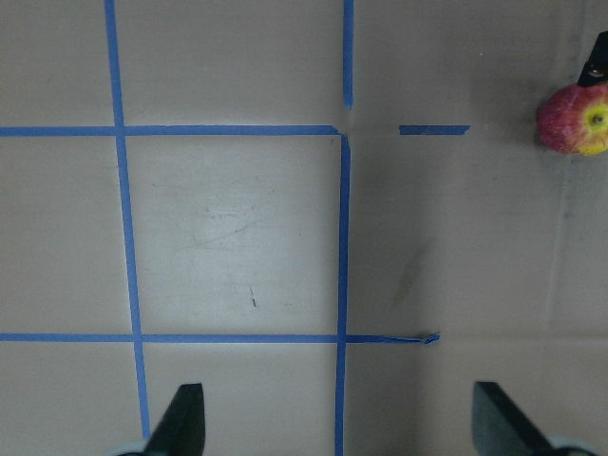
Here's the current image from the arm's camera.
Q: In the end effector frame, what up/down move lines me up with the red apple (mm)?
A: Offset is 134 millimetres up.
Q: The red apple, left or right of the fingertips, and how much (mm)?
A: My estimate is 236 millimetres to the right.
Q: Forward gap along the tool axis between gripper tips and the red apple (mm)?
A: That'd be 263 millimetres.
